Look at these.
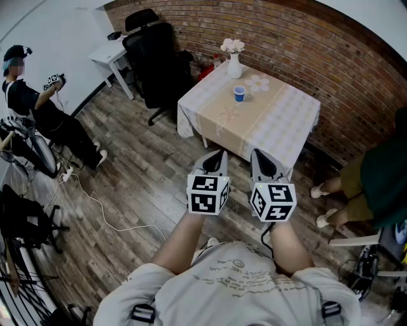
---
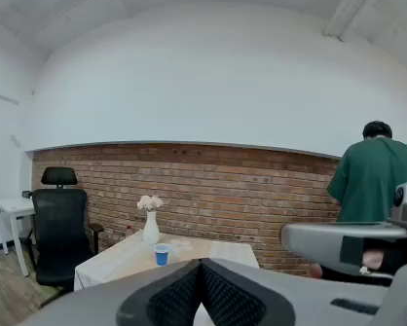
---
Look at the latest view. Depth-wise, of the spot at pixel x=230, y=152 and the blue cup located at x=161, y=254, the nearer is the blue cup located at x=161, y=254.
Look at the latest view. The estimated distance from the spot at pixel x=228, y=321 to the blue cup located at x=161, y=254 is 0.63 m.
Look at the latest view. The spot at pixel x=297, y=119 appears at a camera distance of 0.96 m.
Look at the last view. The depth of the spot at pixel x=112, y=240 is 1.15 m.
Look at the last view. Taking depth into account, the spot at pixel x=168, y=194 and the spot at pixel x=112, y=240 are 0.77 m apart.
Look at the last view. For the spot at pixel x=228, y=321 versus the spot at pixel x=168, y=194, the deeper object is the spot at pixel x=168, y=194.
